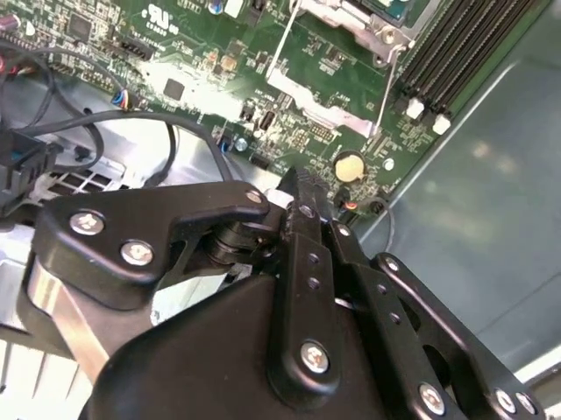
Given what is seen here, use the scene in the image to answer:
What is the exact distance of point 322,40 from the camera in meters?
0.20

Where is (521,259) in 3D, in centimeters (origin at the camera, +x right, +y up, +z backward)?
(10.1, -2.1, -14.3)

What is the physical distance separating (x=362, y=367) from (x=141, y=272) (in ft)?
0.16

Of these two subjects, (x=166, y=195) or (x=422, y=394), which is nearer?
(x=422, y=394)

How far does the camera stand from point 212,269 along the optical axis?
0.352 feet

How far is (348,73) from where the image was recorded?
20.6 centimetres

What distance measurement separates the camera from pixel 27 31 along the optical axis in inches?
7.64

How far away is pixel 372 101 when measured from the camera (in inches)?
8.45

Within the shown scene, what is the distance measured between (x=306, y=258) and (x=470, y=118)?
0.578ft

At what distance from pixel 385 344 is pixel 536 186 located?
4.90 inches

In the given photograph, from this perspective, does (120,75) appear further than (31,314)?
Yes

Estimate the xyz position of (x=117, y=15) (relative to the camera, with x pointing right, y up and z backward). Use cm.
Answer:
(-8.9, 10.7, -18.9)

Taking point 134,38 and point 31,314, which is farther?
point 134,38

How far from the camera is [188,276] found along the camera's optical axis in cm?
10.2

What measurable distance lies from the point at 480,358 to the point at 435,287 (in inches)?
3.67

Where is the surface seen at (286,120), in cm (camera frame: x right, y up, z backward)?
(0.5, 5.6, -22.2)

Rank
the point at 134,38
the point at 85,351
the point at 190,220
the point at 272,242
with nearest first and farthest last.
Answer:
1. the point at 85,351
2. the point at 190,220
3. the point at 272,242
4. the point at 134,38

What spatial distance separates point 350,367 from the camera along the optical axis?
0.07 m

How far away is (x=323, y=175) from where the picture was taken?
0.799 ft

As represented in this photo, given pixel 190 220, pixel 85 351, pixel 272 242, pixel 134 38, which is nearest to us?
pixel 85 351

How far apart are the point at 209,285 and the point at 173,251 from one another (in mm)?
96

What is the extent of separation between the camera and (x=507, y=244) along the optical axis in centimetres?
15.2

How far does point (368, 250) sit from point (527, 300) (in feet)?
0.41
